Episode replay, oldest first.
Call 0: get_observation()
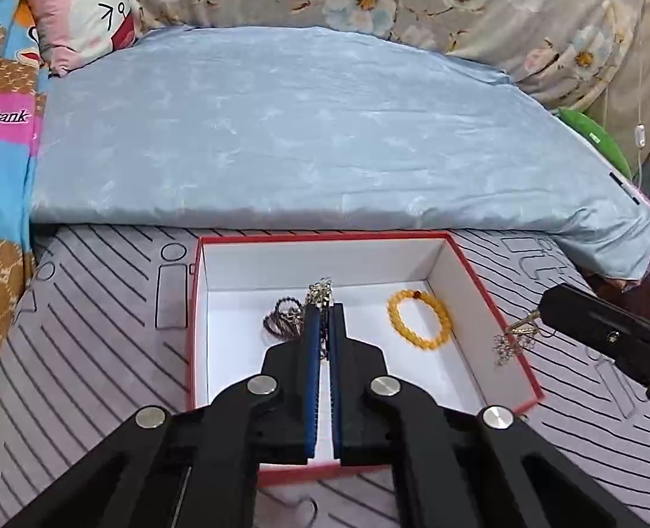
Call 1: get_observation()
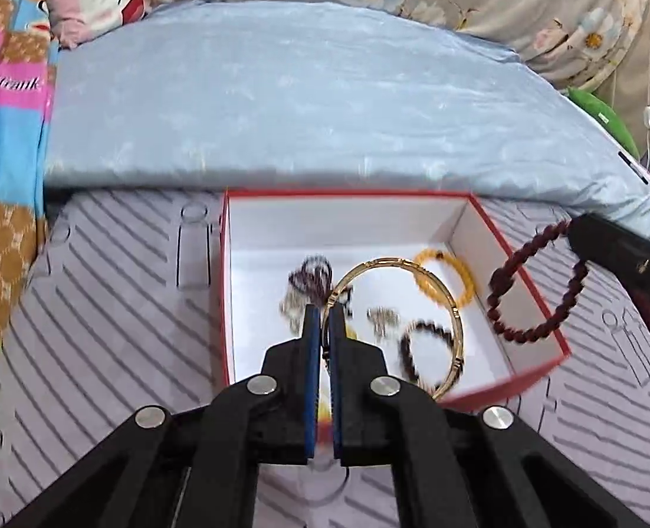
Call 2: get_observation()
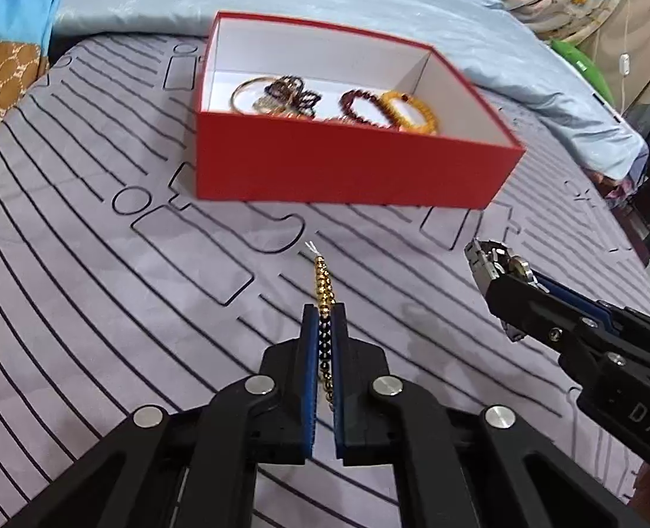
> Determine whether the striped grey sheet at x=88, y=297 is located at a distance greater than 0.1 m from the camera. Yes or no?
yes
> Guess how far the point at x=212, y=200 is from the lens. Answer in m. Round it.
The camera is 0.22 m from the point at x=212, y=200.
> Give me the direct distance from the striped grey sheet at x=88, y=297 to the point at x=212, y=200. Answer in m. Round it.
They're about 0.10 m apart.
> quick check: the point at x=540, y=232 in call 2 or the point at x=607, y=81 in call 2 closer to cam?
The point at x=540, y=232 in call 2 is the nearer one.
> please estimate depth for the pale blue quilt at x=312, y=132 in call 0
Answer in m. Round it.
Maybe 0.50 m.
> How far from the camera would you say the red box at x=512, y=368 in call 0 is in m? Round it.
I'd estimate 0.25 m.
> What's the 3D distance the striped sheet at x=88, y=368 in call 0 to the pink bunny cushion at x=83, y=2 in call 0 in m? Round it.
Somewhere around 0.78 m.
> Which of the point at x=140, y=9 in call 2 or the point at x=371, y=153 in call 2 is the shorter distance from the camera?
The point at x=371, y=153 in call 2 is the nearer one.
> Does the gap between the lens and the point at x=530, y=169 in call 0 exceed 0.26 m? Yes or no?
yes
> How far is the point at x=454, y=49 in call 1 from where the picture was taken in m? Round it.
Somewhere near 0.89 m.
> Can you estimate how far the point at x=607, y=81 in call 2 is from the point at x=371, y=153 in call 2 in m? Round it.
1.44 m or so.
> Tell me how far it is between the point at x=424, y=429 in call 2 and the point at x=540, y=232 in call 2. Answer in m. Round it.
Around 0.29 m, point to point.
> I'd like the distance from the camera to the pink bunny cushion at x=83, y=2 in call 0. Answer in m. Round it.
0.50 m, roughly.
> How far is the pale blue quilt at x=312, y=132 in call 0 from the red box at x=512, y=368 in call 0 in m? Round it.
It's about 0.41 m.
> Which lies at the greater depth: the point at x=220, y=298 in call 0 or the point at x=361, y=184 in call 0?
The point at x=361, y=184 in call 0 is more distant.
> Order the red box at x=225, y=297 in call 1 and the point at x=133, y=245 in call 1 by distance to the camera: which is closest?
That would be the red box at x=225, y=297 in call 1.
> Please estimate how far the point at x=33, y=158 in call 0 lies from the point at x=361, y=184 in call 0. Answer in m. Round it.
Close to 0.42 m.
